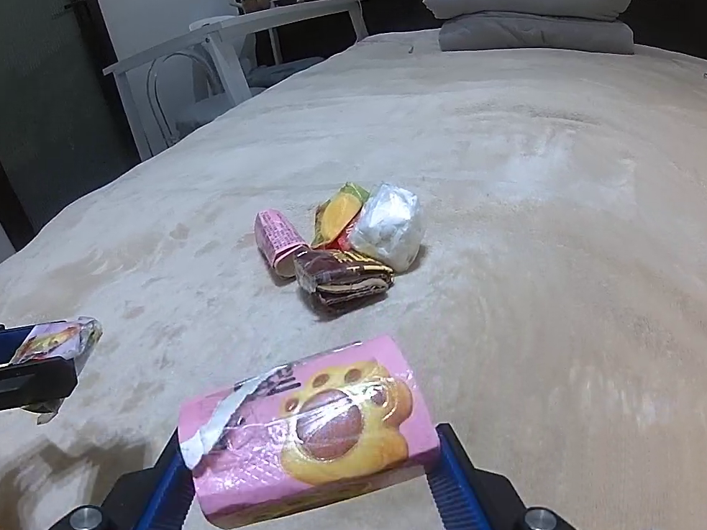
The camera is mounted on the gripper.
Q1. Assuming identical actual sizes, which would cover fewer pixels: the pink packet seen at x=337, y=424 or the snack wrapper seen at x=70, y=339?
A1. The snack wrapper.

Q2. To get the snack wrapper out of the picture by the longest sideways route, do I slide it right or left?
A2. Right.

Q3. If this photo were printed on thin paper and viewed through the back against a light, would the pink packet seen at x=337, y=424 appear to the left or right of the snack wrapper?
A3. Left.

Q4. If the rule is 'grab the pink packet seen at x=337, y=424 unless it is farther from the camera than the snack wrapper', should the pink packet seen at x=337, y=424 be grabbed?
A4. Yes.

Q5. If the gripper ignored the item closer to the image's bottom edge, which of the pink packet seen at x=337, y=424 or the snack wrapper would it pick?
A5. The snack wrapper.

